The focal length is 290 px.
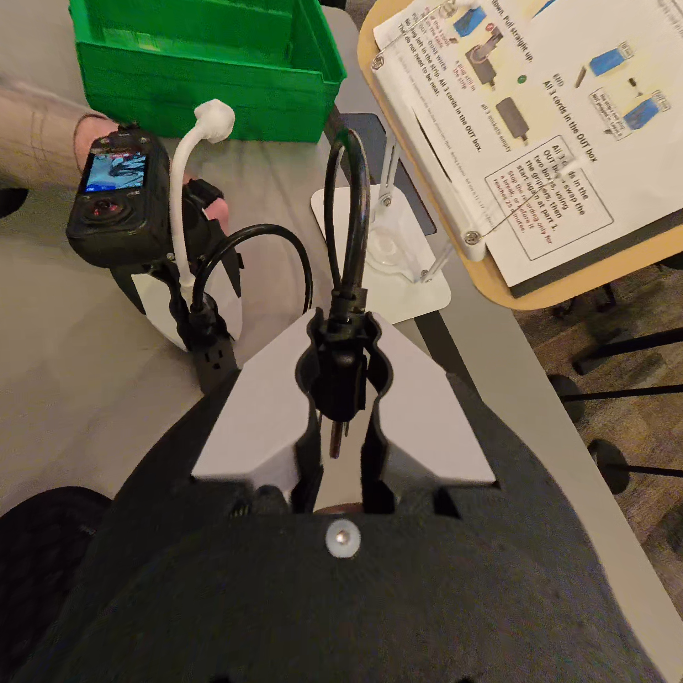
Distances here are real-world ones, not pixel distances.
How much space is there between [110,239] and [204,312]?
111 mm

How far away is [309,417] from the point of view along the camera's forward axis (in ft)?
0.253

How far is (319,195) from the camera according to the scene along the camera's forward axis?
0.423m

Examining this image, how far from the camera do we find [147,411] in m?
0.285

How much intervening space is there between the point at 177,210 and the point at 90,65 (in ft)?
0.773

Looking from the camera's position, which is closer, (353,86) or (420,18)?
(420,18)

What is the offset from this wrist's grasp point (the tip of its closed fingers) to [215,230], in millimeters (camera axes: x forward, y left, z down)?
(91, 108, -80)

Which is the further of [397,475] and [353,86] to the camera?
[353,86]

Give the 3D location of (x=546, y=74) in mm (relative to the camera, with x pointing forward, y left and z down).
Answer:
(228, -163, -212)

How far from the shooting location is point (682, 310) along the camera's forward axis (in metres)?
2.004

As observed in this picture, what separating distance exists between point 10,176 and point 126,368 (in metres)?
0.202

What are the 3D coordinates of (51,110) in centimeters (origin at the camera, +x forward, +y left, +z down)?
(24.4, 24.8, -19.7)

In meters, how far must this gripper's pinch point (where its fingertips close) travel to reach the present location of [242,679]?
0.130

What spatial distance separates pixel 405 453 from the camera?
68 mm

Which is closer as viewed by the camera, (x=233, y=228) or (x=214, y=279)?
(x=214, y=279)

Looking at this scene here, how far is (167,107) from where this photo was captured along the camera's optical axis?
34.1 cm

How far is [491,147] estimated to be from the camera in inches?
9.58

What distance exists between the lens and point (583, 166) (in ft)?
0.724

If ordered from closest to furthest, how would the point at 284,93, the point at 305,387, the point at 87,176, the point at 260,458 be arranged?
1. the point at 260,458
2. the point at 305,387
3. the point at 87,176
4. the point at 284,93

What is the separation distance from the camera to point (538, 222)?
0.760ft

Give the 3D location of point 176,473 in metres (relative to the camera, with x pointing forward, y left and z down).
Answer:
(0.063, 0.037, 0.029)

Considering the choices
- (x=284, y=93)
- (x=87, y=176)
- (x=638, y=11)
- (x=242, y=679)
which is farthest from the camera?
(x=284, y=93)

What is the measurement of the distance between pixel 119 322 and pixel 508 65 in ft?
1.414

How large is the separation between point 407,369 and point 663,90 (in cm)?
29.5

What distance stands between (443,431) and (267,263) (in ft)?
1.129

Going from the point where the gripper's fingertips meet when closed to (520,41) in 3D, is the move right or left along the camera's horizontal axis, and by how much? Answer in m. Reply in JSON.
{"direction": "right", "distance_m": 0.146}

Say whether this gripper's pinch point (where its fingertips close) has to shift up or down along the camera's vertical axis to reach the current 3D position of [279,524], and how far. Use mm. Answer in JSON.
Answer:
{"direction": "down", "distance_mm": 47}
